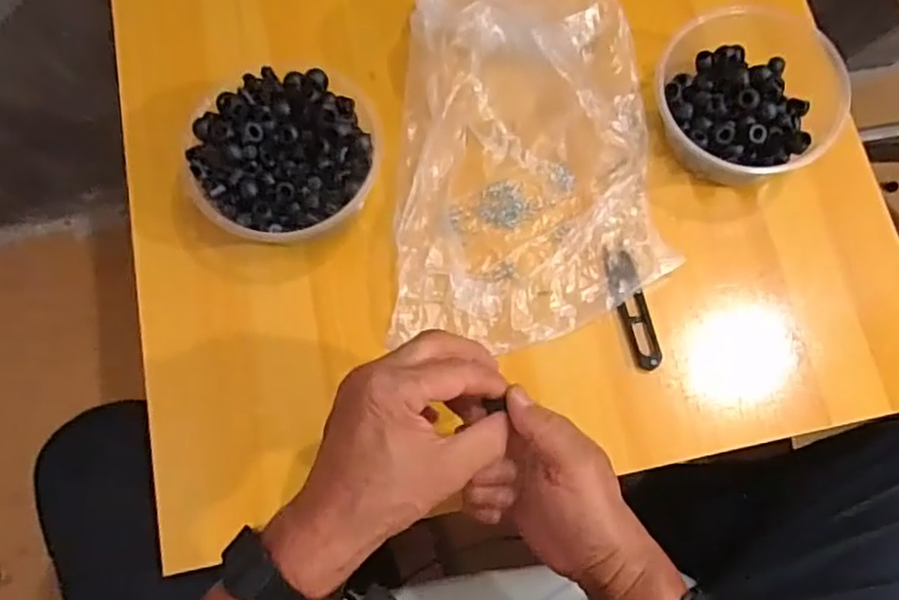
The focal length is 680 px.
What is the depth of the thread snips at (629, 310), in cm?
51.9
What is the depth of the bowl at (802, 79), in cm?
54.5
